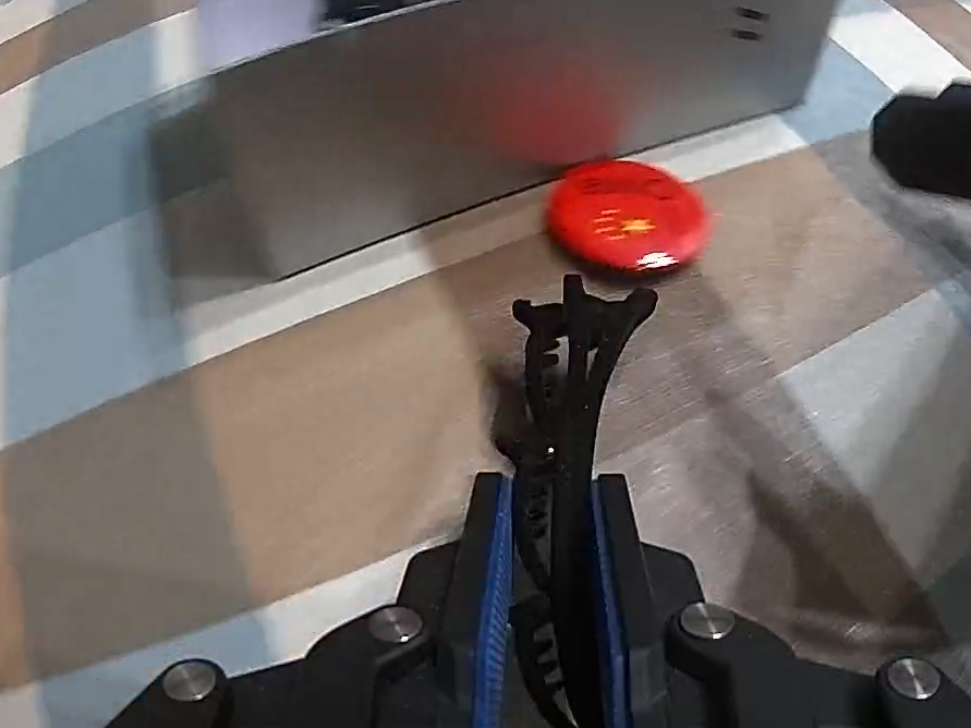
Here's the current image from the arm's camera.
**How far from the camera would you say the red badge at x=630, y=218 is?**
16.9 cm

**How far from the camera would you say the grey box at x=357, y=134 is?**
13.9 cm

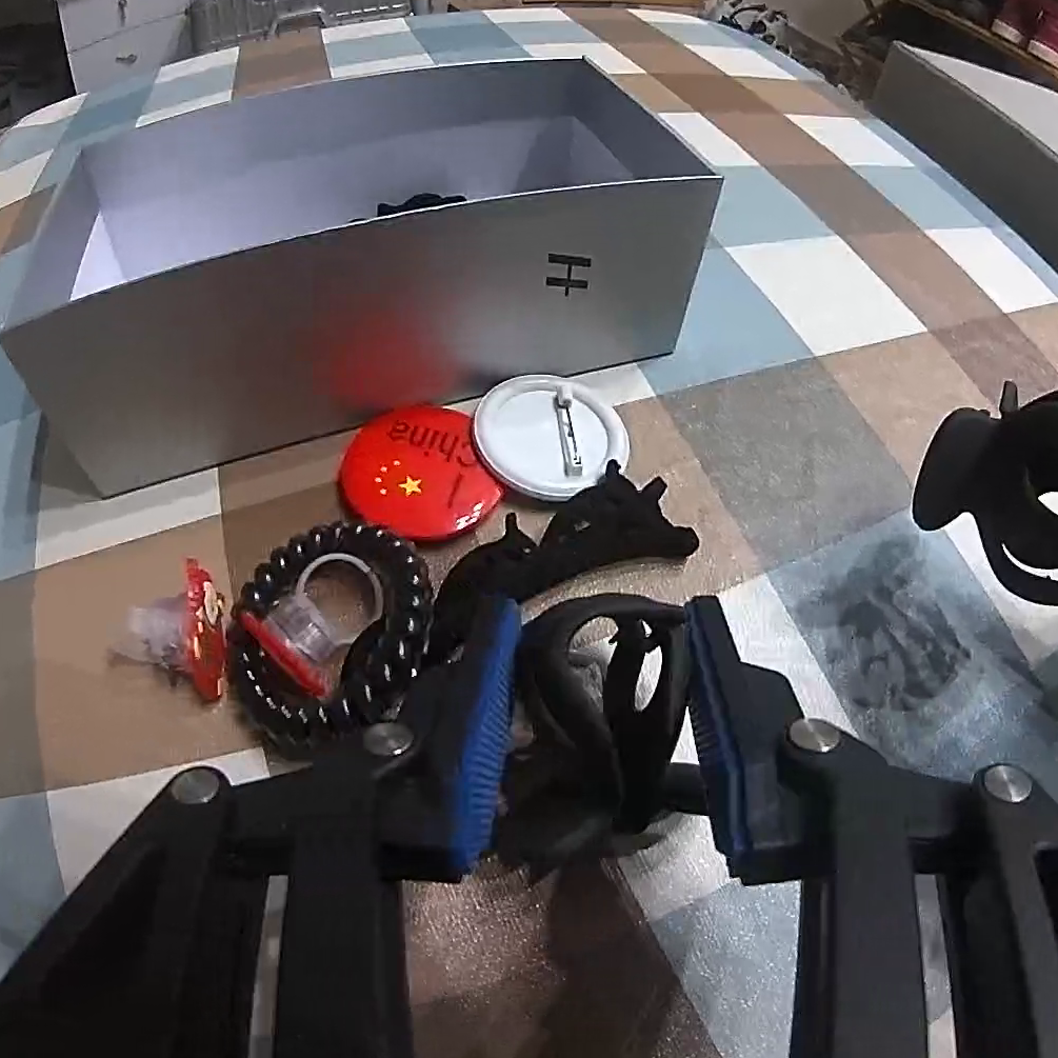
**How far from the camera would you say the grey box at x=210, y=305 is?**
11.9 cm

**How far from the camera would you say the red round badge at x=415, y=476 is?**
15.5 cm

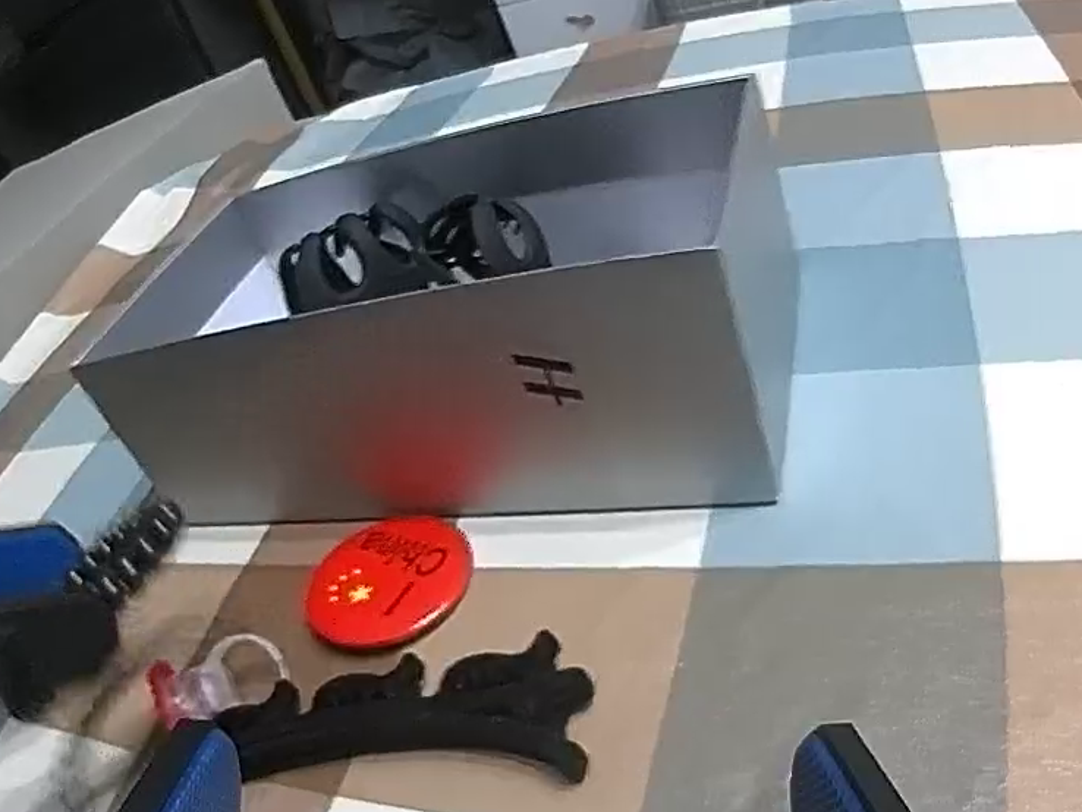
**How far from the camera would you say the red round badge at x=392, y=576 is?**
20.9 cm

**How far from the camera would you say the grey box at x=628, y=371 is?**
17.7 cm

